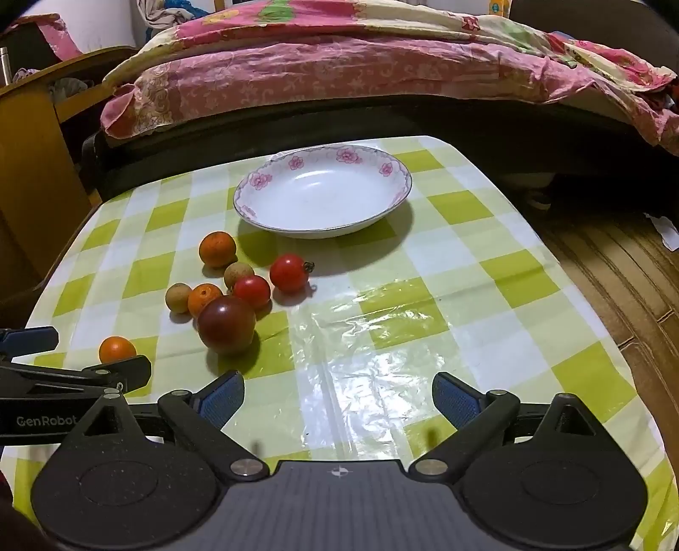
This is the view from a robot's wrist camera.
**the spot at pixel x=168, y=79 or the spot at pixel x=109, y=488 nearer to camera**
The spot at pixel x=109, y=488.

**How far back from the lens is the spot at pixel x=414, y=200?**
32.0 centimeters.

**The spot at pixel x=433, y=241 — depth?**
27.4 centimeters.

**From where this photo was taken, how far away is the spot at pixel x=374, y=40?**
36.5 centimeters.

**If I drew a straight line from the spot at pixel x=433, y=241 to the spot at pixel x=109, y=488, how long would it be?**
28.2 centimeters.

**Could you estimate how far the spot at pixel x=528, y=82 is from the camera?**
39.9 centimeters.

**Judging from the image, how far is the spot at pixel x=528, y=82 from the spot at pixel x=414, y=200?**
40.4 centimeters.

**Tell me how far into the scene the spot at pixel x=126, y=196 sits, measured from the camera.**
38.6 centimeters.

